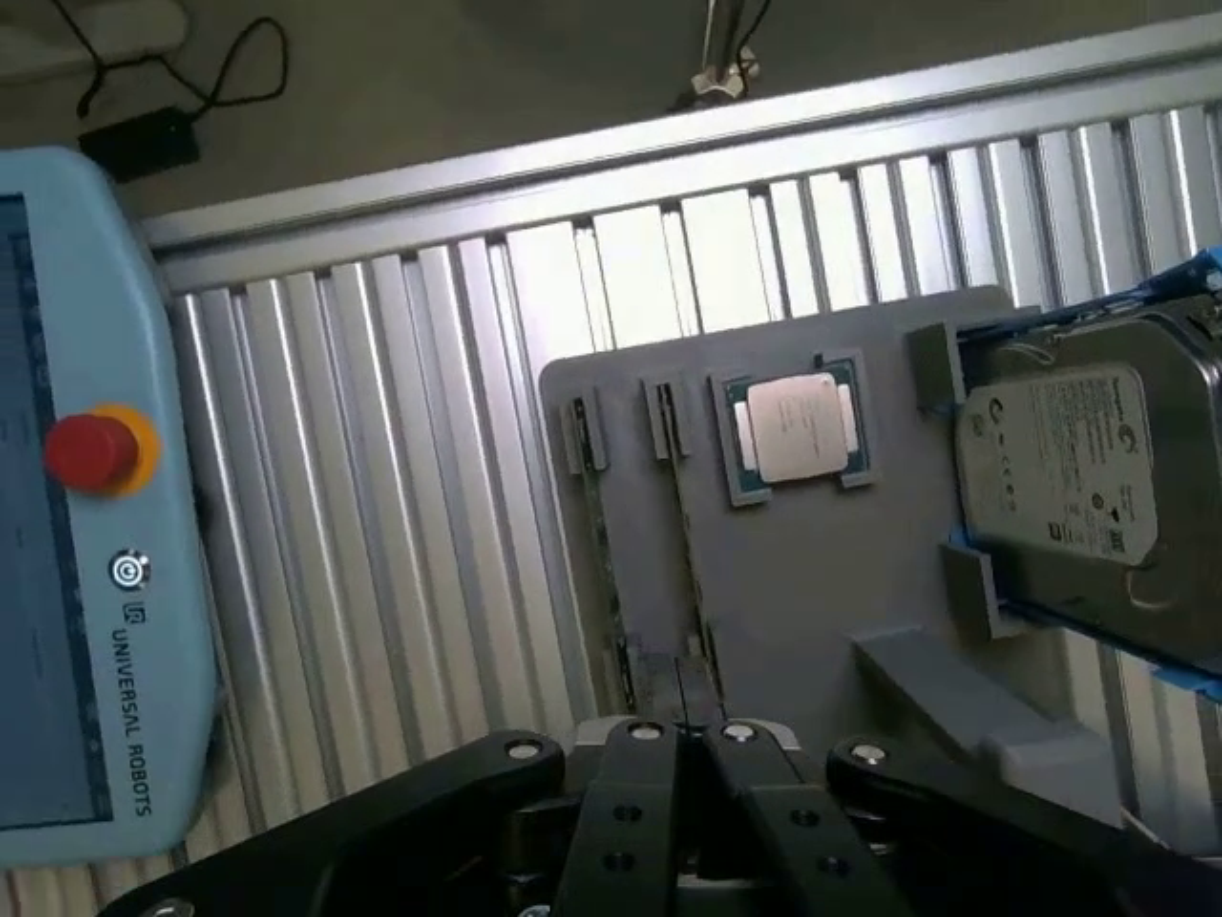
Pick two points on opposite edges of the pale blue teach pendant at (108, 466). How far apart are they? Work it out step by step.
Real size: about 27.8 cm
Endpoints: (108, 186), (108, 856)
Size in pixels = 856 - 186 = 670 px
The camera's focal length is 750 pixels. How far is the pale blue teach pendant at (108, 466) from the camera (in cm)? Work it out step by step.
Depth = focal length * real size / size in pixels = 750 * 27.8 / 670 = 31.1 cm
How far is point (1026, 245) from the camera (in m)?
0.330
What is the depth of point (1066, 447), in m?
0.241
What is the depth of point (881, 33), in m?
1.095
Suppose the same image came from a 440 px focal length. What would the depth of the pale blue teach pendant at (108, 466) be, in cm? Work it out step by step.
Depth = focal length * real size / size in pixels = 440 * 27.8 / 670 = 18.3 cm
